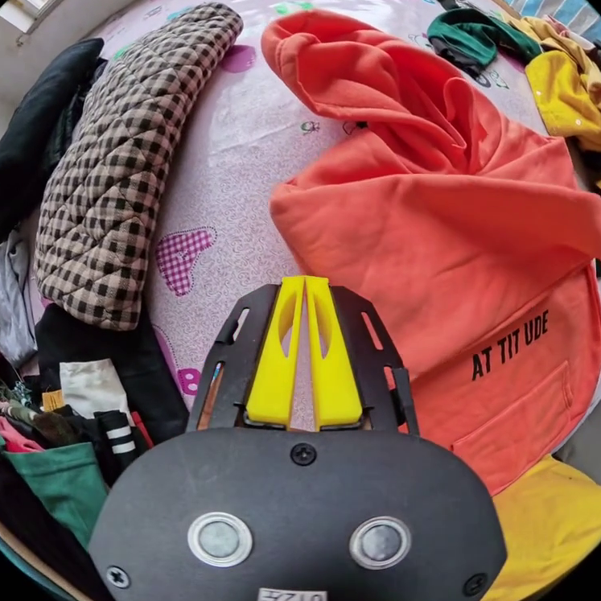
Query: I need to know: is the spot at (143, 183) over 10 cm from the camera?
Result: yes
Query: What's the z-distance of the spot at (133, 234) from the camera? No need to be exact. Tell me briefly.
Result: Depth: 20 cm.
Query: What's the distance to the spot at (440, 356) from the camera position? No need to be exact. Tell me briefly.
Result: Roughly 21 cm.
Query: What is the depth value of the spot at (450, 355)? No need to be exact. Tell me briefly.
Result: Roughly 21 cm.
